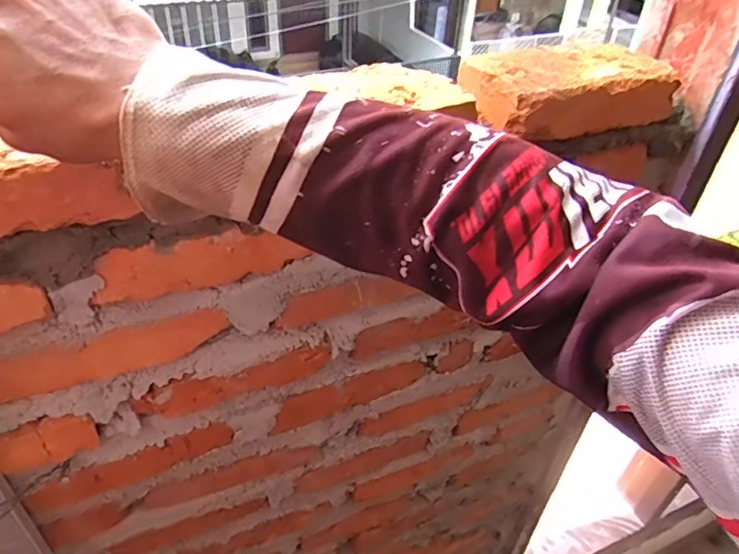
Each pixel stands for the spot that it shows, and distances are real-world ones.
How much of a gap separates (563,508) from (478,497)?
89.3cm

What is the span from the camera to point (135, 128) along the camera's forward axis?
24.1 cm

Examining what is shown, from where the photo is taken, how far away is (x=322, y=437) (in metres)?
0.643

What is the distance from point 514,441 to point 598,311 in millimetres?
687

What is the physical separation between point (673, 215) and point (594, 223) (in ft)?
0.147

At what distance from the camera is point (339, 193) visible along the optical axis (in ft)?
0.875

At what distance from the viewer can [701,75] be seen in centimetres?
58.4

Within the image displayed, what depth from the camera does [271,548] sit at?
2.495 ft

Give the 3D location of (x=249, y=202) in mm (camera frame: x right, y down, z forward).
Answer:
(-60, -37, 274)

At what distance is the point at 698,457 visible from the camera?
24.7 centimetres

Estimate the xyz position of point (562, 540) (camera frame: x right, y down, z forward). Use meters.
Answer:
(0.585, 0.799, 1.690)

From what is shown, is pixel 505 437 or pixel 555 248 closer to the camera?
pixel 555 248

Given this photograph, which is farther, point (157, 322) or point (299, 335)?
point (299, 335)

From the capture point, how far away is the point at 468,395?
2.470 ft

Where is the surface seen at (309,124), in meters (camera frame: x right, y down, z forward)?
(-0.028, -0.072, 0.258)

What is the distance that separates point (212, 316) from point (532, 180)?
0.299 m

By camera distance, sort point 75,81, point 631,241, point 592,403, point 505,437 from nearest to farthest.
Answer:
point 75,81 → point 631,241 → point 592,403 → point 505,437

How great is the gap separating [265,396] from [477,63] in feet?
1.266

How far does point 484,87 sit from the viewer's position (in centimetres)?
51.0

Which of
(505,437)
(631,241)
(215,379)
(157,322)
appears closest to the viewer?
(631,241)

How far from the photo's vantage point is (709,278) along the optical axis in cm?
23.7

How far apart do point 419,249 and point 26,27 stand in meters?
0.202

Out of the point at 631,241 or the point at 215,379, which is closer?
the point at 631,241
